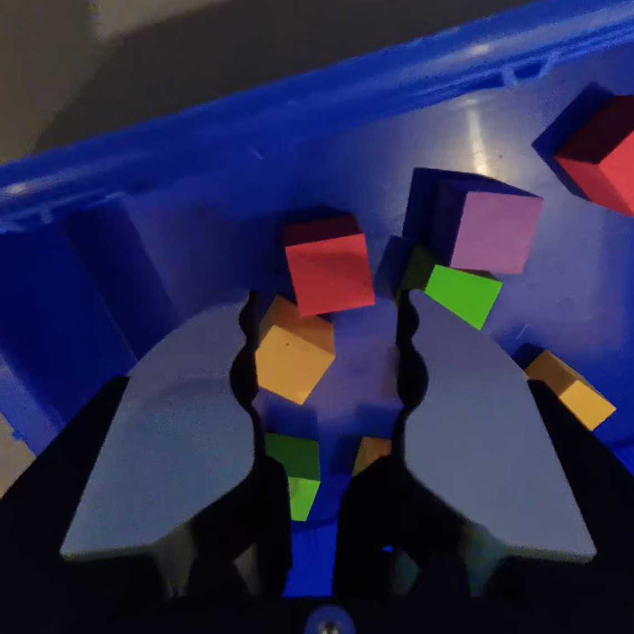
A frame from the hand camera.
<question>which is deeper the green cube at pixel (461, 294) or the spot at (194, 465)</question>
<answer>The green cube at pixel (461, 294), by depth.</answer>
<question>The larger red cube at pixel (631, 155) is further than the spot at (336, 615) by how much, in metres?</question>
<answer>Around 0.08m deeper.</answer>
<question>I want to know how far the purple cube at pixel (492, 224) is from the camera. I need it in metres.</question>
<answer>I'd say 0.14m.</answer>
<question>Please compute the straight-line distance between the purple cube at pixel (492, 224) and the orange cube at pixel (294, 355). I need it in metres.</question>
<answer>0.08m or so.</answer>
<question>The orange cube at pixel (294, 355) — depth, in metres?</question>
<answer>Looks like 0.16m.</answer>
<question>Report the depth value at the spot at (62, 108). I need it in metres.</question>
<answer>The camera is 0.14m from the spot at (62, 108).</answer>
<question>Quick one: depth of the spot at (222, 499), in metres?</question>
<answer>Estimated at 0.07m.</answer>
